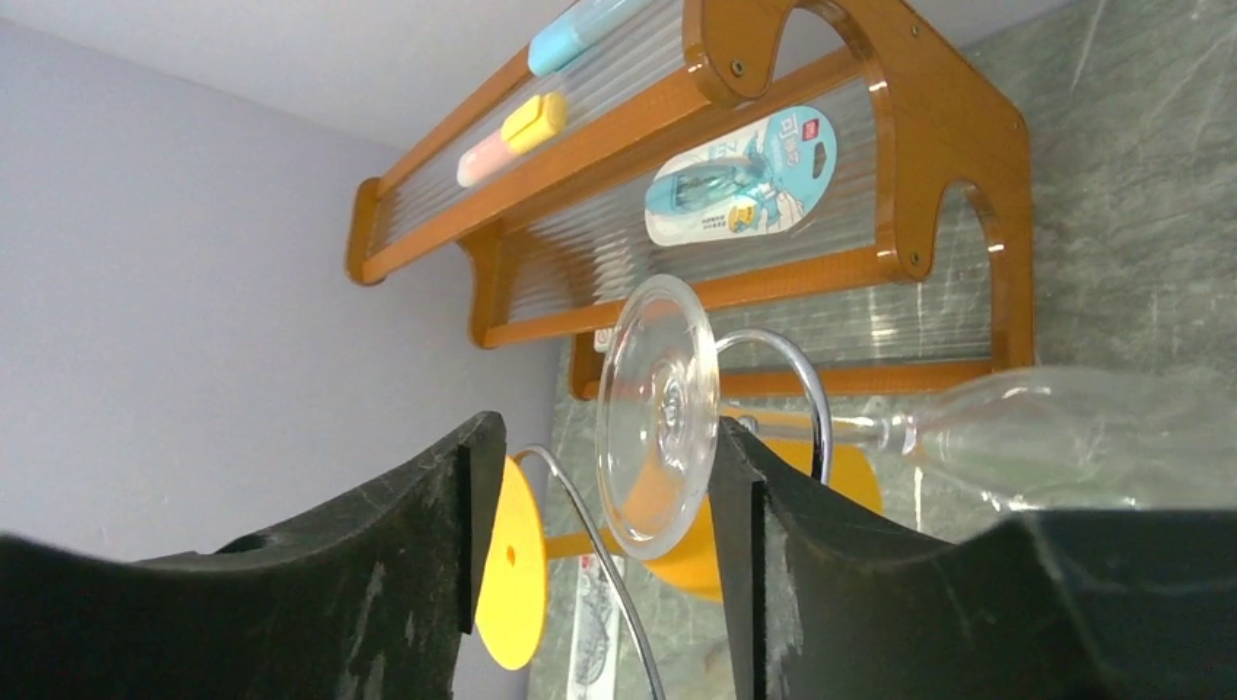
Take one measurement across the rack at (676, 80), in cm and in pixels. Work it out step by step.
Physical size ~ 57.0 cm
Edge pixels: (357, 202), (1031, 194)
Apparent size = sqrt((1031 - 357)**2 + (202 - 194)**2) = 674 px
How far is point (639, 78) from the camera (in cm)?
28.1
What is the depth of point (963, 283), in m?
0.447
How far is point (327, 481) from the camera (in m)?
0.697
